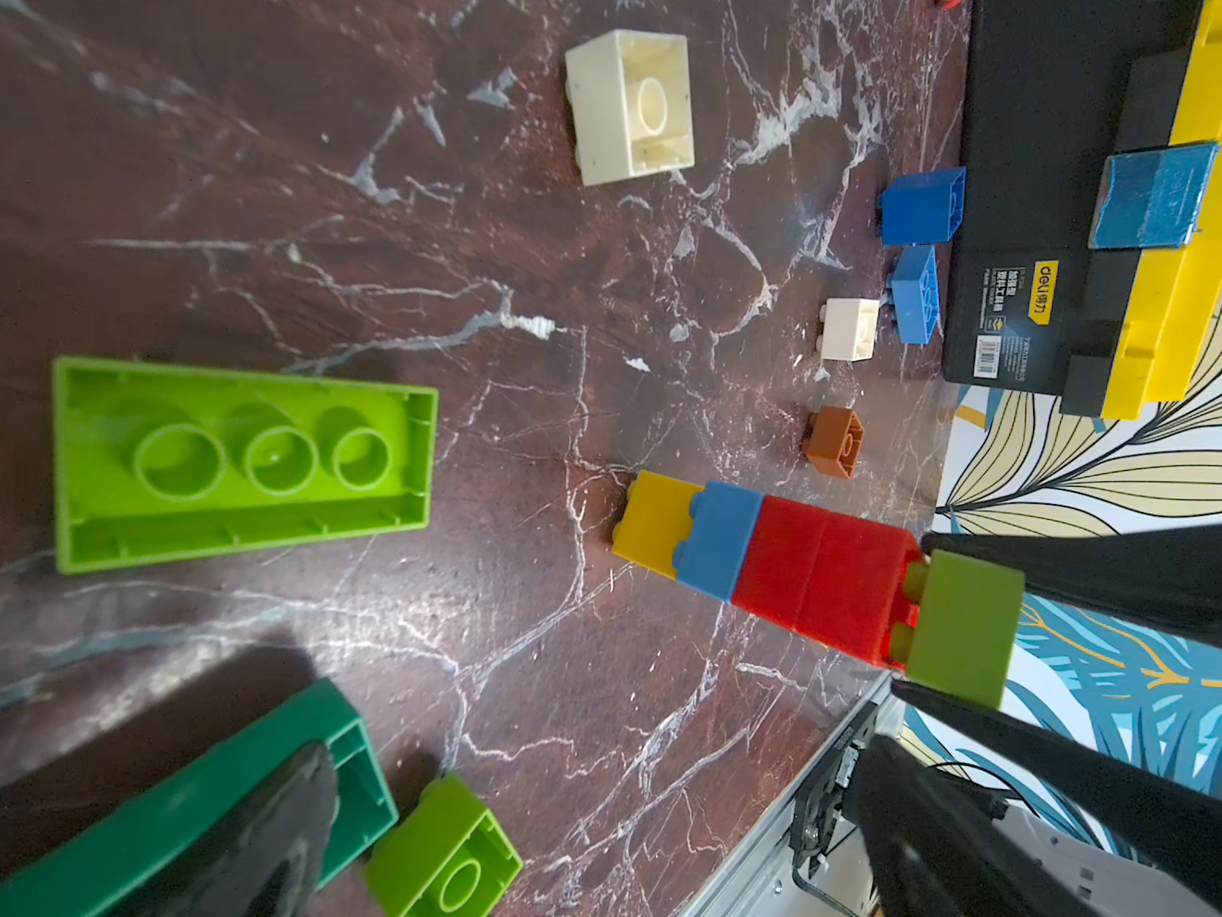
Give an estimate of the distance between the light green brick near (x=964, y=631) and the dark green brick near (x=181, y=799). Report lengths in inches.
around 6.7 inches
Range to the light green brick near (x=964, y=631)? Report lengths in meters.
around 0.128 meters
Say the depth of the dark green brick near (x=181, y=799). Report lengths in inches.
around 4.0 inches
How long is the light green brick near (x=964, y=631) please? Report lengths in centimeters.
around 3.1 centimeters
